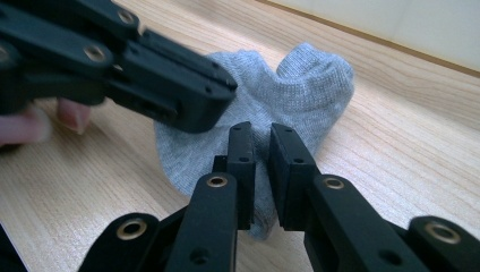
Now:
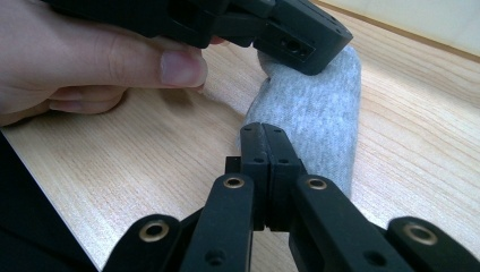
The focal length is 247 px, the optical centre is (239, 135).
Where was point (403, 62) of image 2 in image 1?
[346, 59]
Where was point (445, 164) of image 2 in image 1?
[372, 158]
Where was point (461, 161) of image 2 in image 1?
[388, 154]
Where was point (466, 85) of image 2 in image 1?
[404, 80]
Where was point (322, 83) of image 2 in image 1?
moved
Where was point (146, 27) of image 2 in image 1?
moved
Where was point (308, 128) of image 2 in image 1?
moved
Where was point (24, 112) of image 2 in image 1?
out of view
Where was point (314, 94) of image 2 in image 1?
moved
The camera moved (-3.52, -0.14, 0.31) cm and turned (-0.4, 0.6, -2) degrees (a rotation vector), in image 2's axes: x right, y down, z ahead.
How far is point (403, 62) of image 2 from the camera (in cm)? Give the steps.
Match in image 1: (346, 59)
Lens distortion: small
With the camera's turn undone = (346, 59) rotated by (0.4, -0.6, 2) degrees = (346, 61)
Shift in x = 346 − 403 = -57 px
Pixels from centre = 346 − 239 = 107 px
Depth = (focal length × move right − pixels from centre × move ahead) ÷ shift = (247 × (-3.52) − 107 × 0.31) ÷ (-57) = (-869.44 − 33.17) ÷ (-57) = -902.61 ÷ (-57) = 15.8 cm
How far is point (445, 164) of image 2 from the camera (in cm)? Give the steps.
Match in image 1: (372, 158)
Lens distortion: small
With the camera's turn undone = (372, 158) rotated by (0.4, -0.6, 2) degrees = (368, 161)
Shift in x = 368 − 445 = -77 px
Pixels from centre = 368 − 239 = 129 px
Depth = (focal length × move right − pixels from centre × move ahead) ÷ shift = (247 × (-3.52) − 129 × 0.31) ÷ (-77) = (-869.44 − 39.99) ÷ (-77) = -909.43 ÷ (-77) = 11.8 cm
